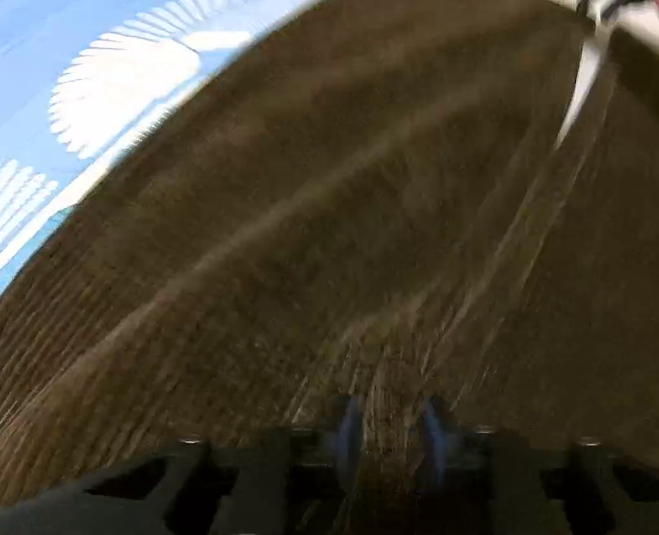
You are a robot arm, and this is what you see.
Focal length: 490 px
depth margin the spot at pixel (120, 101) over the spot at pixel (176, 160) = 6.8 centimeters
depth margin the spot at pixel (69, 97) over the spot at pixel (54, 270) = 12.0 centimeters
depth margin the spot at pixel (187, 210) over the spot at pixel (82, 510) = 18.3 centimeters
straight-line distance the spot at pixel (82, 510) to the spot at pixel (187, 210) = 19.8 centimeters
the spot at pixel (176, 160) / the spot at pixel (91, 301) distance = 9.7 centimeters
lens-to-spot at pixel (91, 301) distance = 21.8 centimeters
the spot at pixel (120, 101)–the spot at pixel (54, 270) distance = 17.0 centimeters
